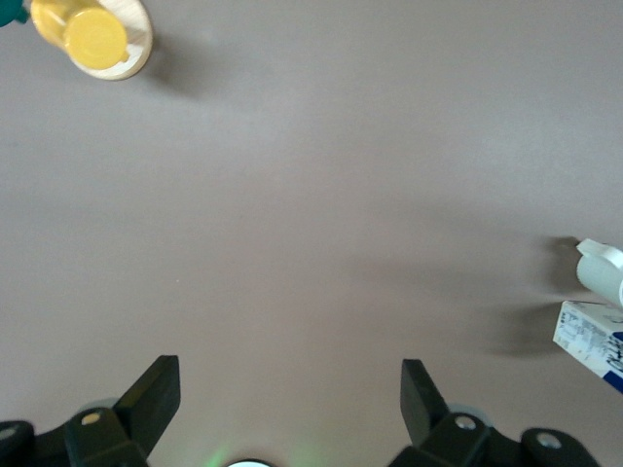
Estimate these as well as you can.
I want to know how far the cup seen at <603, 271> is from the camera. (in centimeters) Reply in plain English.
The cup seen at <603, 271> lies at roughly 52.6 centimeters from the camera.

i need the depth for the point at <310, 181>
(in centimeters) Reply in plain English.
The point at <310, 181> appears at a camera distance of 57.9 centimeters.

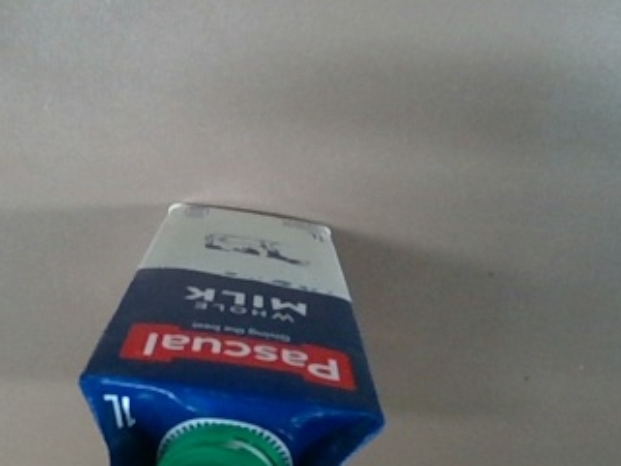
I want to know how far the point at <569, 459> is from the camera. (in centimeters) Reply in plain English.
The point at <569, 459> lies at roughly 39.0 centimeters from the camera.

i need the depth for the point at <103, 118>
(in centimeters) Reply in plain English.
The point at <103, 118> appears at a camera distance of 33.3 centimeters.

